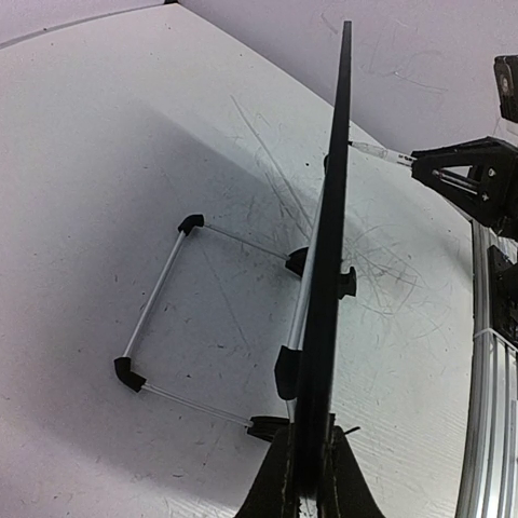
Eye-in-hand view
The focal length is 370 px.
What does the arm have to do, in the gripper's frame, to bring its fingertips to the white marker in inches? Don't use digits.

Three inches right / one inch up / nine inches forward

